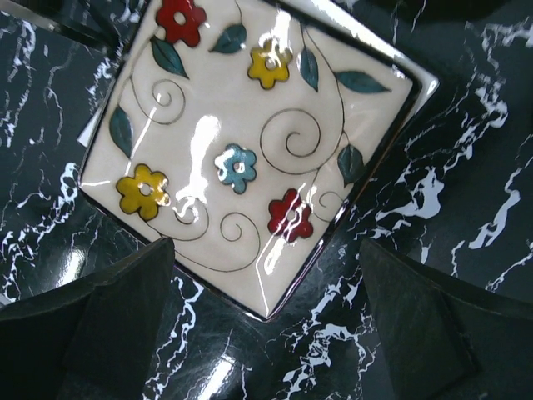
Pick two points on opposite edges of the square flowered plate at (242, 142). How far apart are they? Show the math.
Physical span ≈ 20.7 cm
Edges: (131, 47), (348, 200)
Apparent span = sqrt((348 - 131)^2 + (200 - 47)^2) = 266 px
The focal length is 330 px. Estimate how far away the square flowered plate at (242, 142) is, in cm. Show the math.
Depth = focal length * physical span / apparent span = 330 * 20.7 / 266 = 25.7 cm
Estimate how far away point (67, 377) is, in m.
0.072
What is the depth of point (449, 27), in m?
0.235
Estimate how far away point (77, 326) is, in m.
0.075
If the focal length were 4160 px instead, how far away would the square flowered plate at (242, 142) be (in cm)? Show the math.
Depth = focal length * physical span / apparent span = 4160 * 20.7 / 266 = 323.7 cm
